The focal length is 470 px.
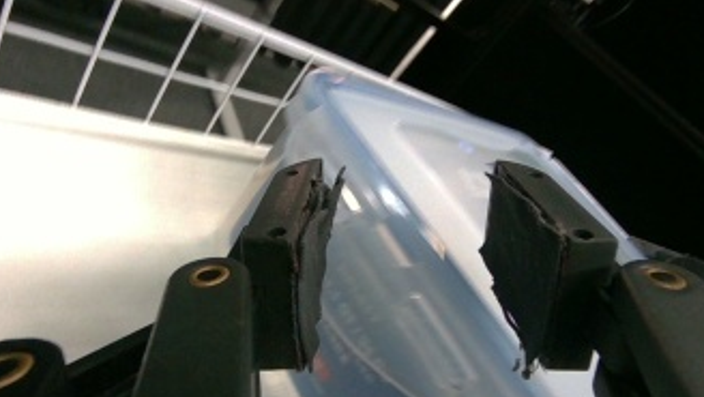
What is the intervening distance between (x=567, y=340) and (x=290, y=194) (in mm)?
59

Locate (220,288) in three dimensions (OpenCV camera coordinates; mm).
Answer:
(-20, 13, 70)

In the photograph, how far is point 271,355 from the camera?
81mm

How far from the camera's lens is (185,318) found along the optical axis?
6.4cm

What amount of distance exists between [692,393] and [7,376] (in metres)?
0.080

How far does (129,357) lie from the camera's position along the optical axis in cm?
6.9

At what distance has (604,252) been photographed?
78 mm

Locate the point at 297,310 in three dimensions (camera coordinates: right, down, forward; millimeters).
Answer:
(-10, 20, 83)

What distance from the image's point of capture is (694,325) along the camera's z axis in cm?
6.2

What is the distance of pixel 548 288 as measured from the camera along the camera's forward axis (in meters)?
0.082

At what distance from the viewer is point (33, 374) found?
57 mm

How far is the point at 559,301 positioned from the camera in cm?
8.0

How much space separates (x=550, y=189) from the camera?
0.315ft

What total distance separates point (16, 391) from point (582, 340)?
0.085 m

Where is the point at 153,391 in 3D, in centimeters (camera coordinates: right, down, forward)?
(-2.1, 2.0, 5.0)
